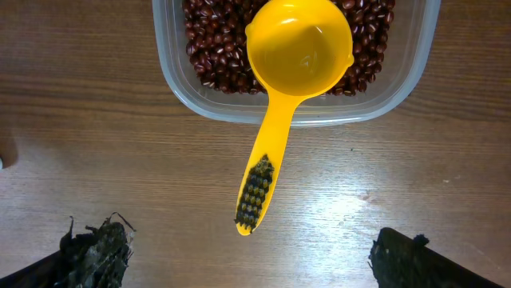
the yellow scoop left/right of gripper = right
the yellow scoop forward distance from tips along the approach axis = 0.102 m
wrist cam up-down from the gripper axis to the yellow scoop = 0.067 m up
